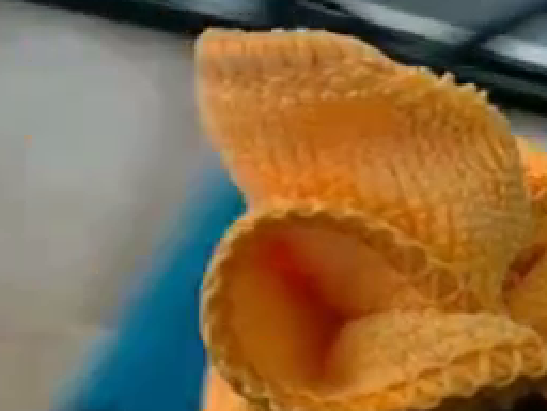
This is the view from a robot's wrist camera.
> From this vantage point, how far off is the bunched microfiber cloth at (389,268)?
A. 8 cm B. 13 cm
A
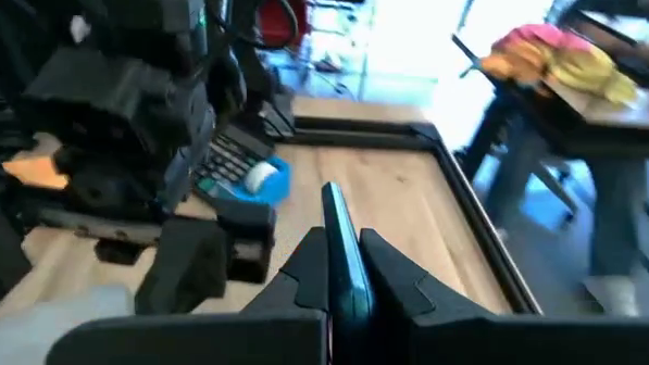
> From this vantage point, how far off is the narrow teal-edged slab at (339,260)?
A. 1 cm B. 5 cm C. 3 cm D. 8 cm
D
